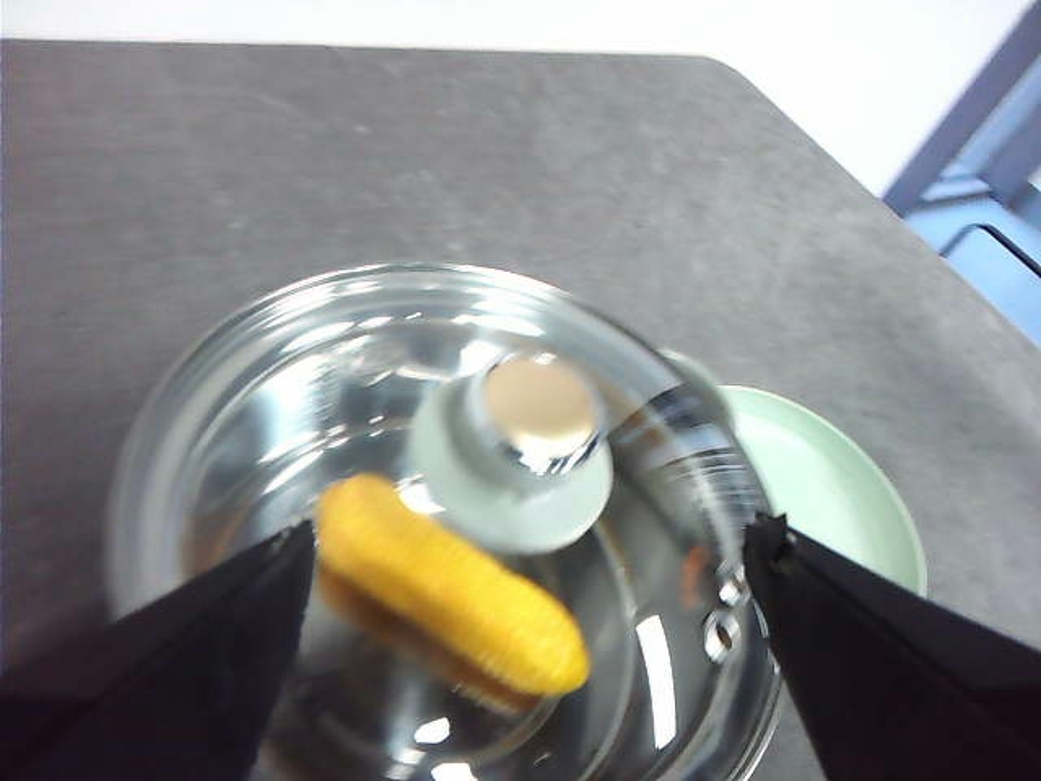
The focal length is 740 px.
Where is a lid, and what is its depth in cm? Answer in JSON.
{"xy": [522, 423], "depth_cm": 22.5}
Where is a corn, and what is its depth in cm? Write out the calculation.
Pixel: (413, 565)
Opposite edges: (321, 499), (583, 681)
Size in the image = sqrt((583 - 321)^2 + (681 - 499)^2) = 319 px
True size ≈ 12.8 cm
Depth = focal length * true size / size in the image = 740 * 12.8 / 319 = 29.7 cm
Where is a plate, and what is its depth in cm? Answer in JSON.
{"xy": [840, 500], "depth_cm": 53.3}
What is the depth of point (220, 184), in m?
0.542
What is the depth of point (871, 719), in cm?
9.6
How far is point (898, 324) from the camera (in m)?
0.723
